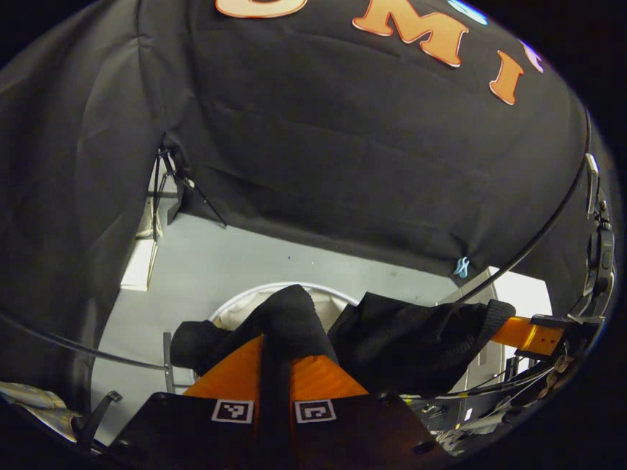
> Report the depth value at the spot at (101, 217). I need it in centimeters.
56.1
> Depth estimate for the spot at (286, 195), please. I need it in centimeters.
102.3
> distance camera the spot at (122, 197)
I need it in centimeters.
64.4
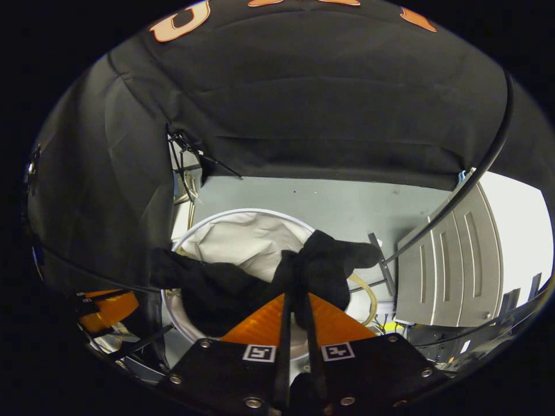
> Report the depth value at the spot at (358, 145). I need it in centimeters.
80.4
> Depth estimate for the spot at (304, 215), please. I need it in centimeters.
98.0
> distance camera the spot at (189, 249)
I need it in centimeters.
41.8
